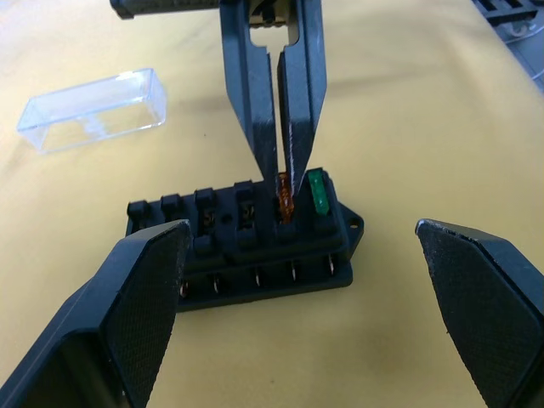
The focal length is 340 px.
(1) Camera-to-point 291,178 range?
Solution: Estimated at 12.1 centimetres.
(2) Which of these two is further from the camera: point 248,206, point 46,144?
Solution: Point 46,144 is farther.
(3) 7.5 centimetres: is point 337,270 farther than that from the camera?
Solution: Yes.
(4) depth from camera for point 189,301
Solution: Approximately 13.6 centimetres.
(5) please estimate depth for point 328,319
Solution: The depth is 12.8 centimetres.
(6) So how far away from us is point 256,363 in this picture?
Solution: Its depth is about 12.2 centimetres.
